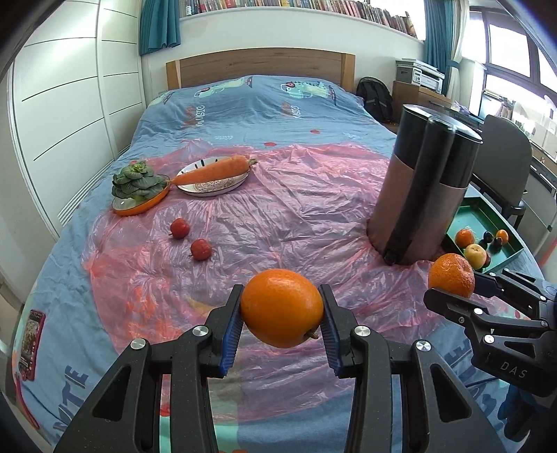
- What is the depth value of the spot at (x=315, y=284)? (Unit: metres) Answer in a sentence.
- The spot at (x=315, y=284) lies at roughly 0.285 m from the camera.
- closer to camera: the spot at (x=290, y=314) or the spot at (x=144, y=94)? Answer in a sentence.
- Of the two, the spot at (x=290, y=314) and the spot at (x=144, y=94), the one nearest the camera is the spot at (x=290, y=314).
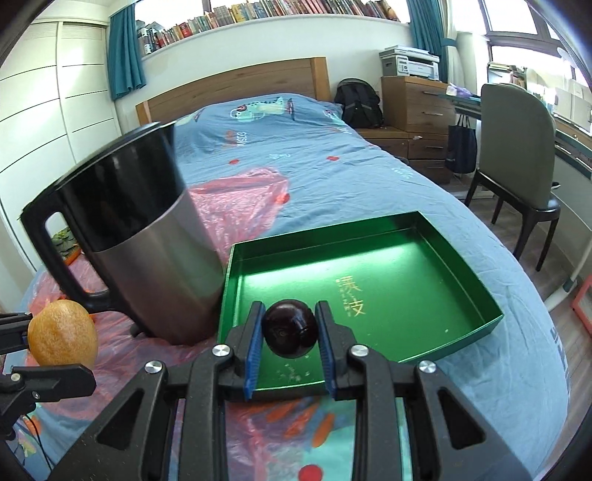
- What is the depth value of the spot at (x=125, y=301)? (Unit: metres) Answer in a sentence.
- The spot at (x=125, y=301) lies at roughly 0.204 m from the camera.
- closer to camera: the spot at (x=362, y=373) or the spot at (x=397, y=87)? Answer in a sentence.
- Of the two, the spot at (x=362, y=373) and the spot at (x=397, y=87), the one nearest the camera is the spot at (x=362, y=373).
